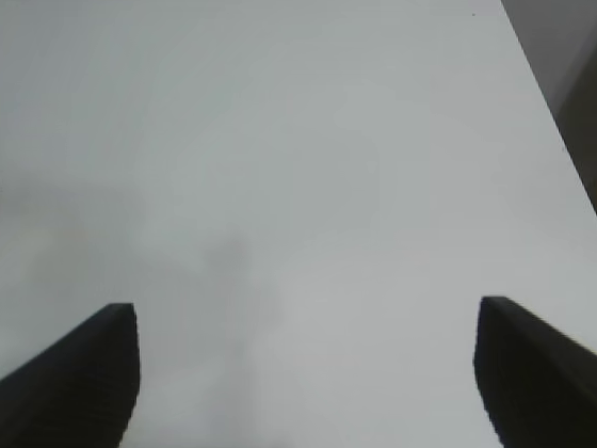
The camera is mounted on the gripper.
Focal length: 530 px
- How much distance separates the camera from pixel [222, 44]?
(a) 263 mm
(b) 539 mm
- b
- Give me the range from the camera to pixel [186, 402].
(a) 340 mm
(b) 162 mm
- a
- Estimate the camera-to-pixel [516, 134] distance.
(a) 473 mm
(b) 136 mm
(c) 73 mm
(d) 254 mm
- a
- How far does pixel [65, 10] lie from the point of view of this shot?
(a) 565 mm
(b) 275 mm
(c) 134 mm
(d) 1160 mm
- a
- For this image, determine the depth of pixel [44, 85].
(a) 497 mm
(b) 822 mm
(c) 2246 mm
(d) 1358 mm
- a
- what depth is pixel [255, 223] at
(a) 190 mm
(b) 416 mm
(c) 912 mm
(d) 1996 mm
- b
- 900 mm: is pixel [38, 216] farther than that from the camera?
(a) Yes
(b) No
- b
